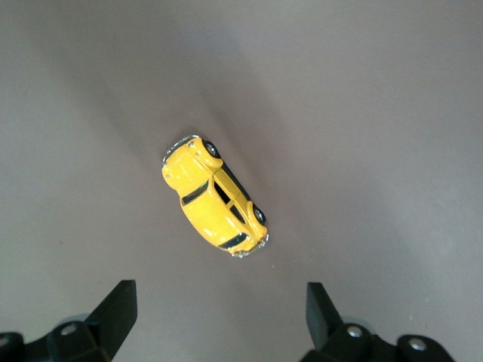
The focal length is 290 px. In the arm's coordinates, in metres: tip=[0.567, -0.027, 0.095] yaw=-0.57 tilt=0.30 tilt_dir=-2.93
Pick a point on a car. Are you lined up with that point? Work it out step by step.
Car: pixel (216, 205)
Going straight down, the gripper lands at: (246, 233)
Error right in the image ≈ -0.021 m
Error up in the image ≈ 0.023 m
Image right, in the arm's axes = (cos(yaw), sin(yaw)) = (cos(-0.57), sin(-0.57)) = (0.842, -0.540)
Image up, in the arm's axes = (-sin(yaw), cos(yaw)) = (0.540, 0.842)
Move = error right · image right + error up · image up = -0.021 · (0.842, -0.540) + 0.023 · (0.540, 0.842) = (-0.005, 0.031) m
New position = tip + move = (0.567, -0.027) + (-0.005, 0.031) = (0.562, 0.004) m
Length of the move = √((-0.005)² + 0.031²) = 0.031 m
Lined up (within 0.02 m)? 0.031 ≥ 0.02, so no
